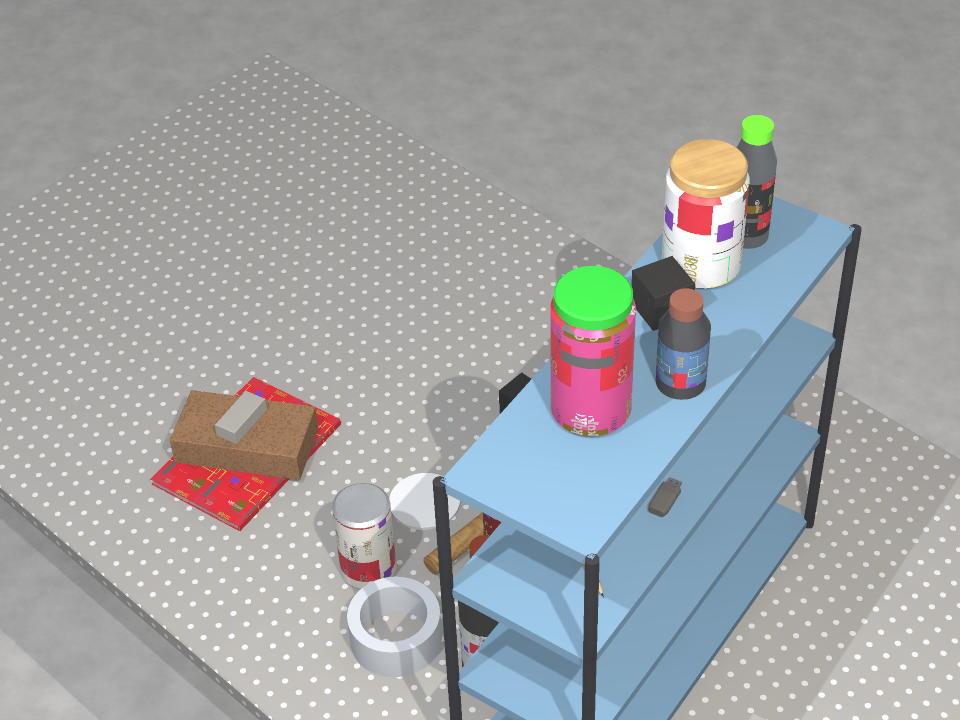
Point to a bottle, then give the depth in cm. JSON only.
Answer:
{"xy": [758, 177], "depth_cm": 175.1}

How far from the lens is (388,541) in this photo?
2.082 m

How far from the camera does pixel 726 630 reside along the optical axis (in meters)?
2.055

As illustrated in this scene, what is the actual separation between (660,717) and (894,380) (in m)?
1.558

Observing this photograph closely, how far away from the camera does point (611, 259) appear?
2.507m

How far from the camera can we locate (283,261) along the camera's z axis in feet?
8.281

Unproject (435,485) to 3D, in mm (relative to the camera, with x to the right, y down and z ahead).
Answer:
(-39, 111, 1614)

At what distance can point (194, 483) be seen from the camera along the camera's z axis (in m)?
2.233

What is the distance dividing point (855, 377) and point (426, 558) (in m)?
1.489

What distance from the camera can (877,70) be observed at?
4039 millimetres

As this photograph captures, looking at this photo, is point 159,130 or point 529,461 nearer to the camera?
point 529,461

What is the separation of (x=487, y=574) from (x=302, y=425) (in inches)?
22.18

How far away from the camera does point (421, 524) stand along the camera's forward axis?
2186 mm

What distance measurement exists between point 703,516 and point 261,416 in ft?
2.232

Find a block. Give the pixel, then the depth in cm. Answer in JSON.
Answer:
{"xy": [240, 417], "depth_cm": 221.9}

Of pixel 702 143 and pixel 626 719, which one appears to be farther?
pixel 626 719

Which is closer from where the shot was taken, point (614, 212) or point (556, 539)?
point (556, 539)

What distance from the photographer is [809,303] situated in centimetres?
353.1

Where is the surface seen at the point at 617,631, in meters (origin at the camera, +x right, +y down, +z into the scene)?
(0.128, 0.253, 1.695)
